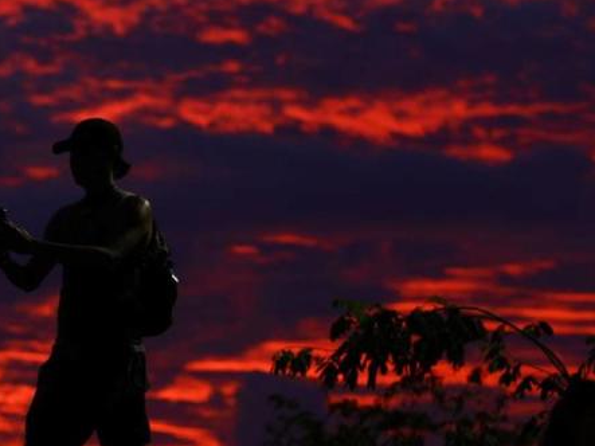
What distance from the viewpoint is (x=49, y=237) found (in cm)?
1375

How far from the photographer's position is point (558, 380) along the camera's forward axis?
65.8ft

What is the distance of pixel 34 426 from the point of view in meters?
13.7

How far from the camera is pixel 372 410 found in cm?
2184

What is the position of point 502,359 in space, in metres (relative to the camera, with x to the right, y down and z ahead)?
(2.01, 1.33, 20.01)

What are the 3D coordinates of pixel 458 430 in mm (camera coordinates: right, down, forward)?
(1709, 2200, 21682)

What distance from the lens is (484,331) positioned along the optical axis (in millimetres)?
19645

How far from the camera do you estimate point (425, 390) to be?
2193 centimetres

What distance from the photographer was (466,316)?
64.2 feet

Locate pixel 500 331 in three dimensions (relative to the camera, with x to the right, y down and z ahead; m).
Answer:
(1.99, 1.06, 20.02)

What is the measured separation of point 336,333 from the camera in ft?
64.7

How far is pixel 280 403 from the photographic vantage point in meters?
22.0
